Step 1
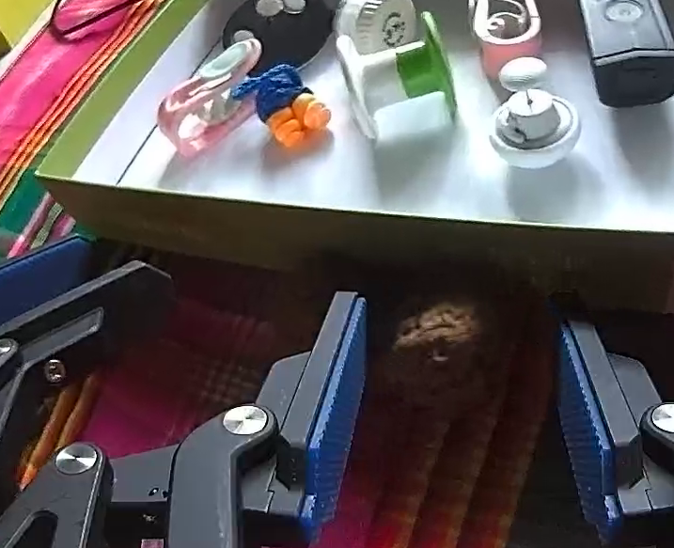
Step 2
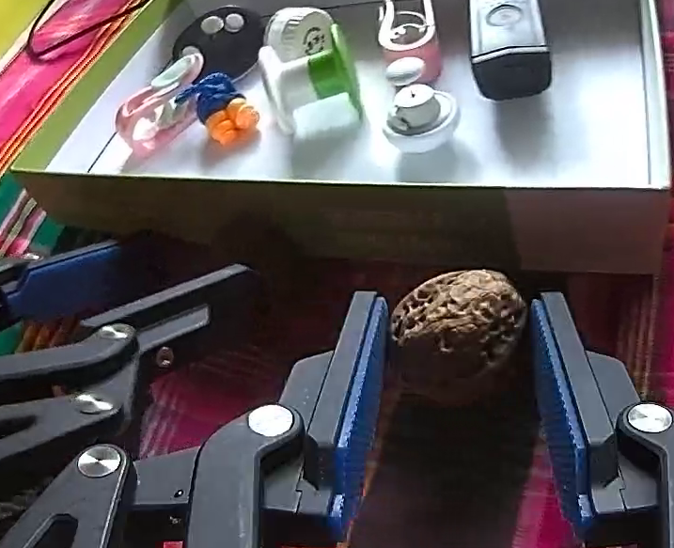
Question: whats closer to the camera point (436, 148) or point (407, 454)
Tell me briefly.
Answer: point (407, 454)

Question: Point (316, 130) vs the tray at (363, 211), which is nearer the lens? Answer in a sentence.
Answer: The tray at (363, 211) is closer to the camera.

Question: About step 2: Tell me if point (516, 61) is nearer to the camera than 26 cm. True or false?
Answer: true

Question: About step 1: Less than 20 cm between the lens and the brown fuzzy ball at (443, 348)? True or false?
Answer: true

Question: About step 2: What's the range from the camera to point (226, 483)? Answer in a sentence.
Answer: Its depth is about 7.4 cm.

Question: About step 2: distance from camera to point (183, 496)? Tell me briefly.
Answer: Roughly 7.7 cm from the viewpoint.

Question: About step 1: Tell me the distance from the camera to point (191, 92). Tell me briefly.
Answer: Maybe 21.1 cm.

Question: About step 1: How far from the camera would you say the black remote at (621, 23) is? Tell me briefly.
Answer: Maybe 14.2 cm.

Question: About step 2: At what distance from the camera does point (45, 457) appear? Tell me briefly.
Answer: Close to 8.5 cm.

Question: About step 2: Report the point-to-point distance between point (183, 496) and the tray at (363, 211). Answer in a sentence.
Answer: I'd say 9.0 cm.

